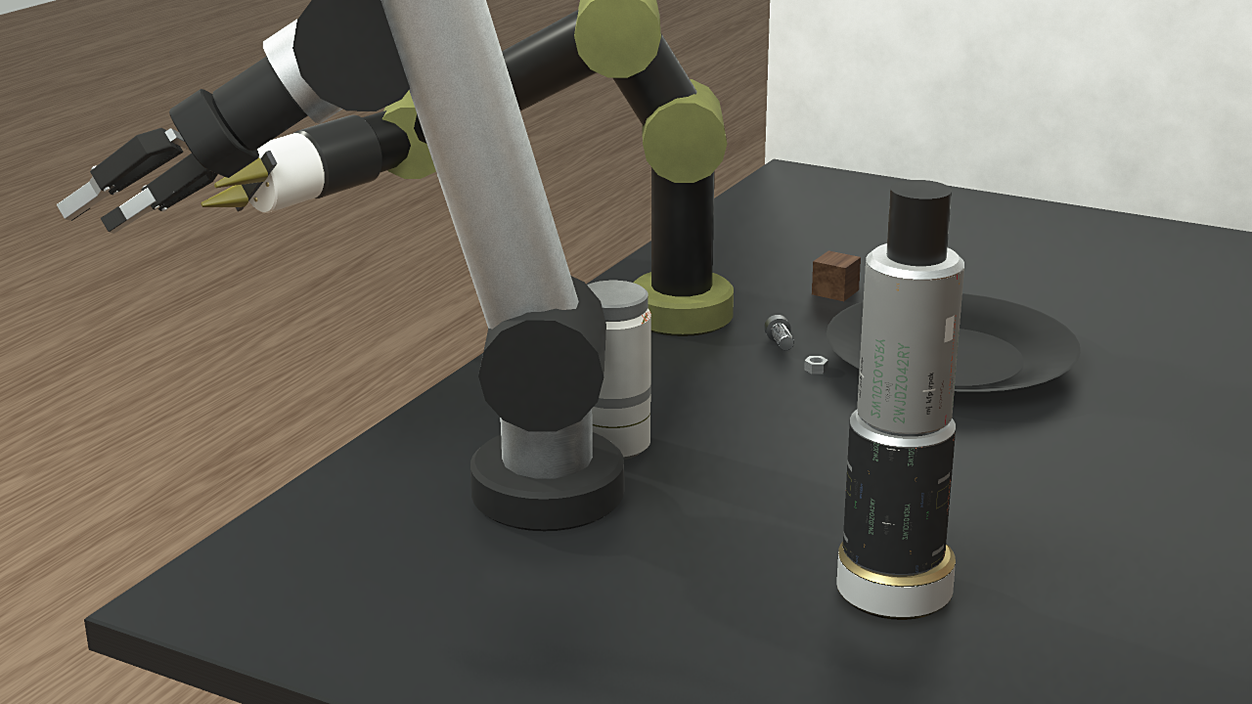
Checking: how far is the can seen at [909, 344] from my camera right now (meters)? Number only.
Answer: 1.2
What's the depth to the bolt seen at [780, 331] (meters)? Number only.
Answer: 1.7
I'd like the distance from the camera to the nut seen at [816, 365]. Use meters. Number only.
Answer: 1.6
The spot at [147, 217] and the spot at [205, 656]: which is further from the camera?
Answer: spot at [147, 217]
How far away does the spot at [673, 488] sit from the point where this was shot (meters)? Number only.
Answer: 1.4
Of the spot at [641, 256] and the spot at [452, 363], which sits deeper in the scene?
Answer: spot at [452, 363]
